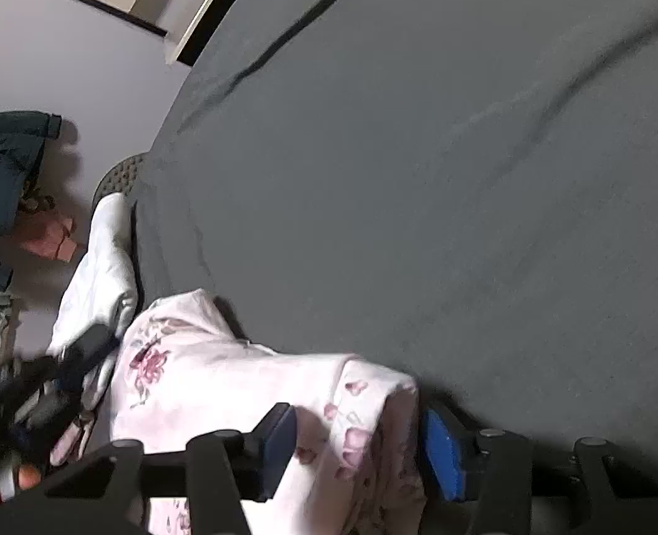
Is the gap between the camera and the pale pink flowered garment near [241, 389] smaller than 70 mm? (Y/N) N
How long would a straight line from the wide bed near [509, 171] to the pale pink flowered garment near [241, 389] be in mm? 119 mm
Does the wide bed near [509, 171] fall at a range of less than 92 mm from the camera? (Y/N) N
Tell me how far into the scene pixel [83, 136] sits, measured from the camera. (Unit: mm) 1430 mm
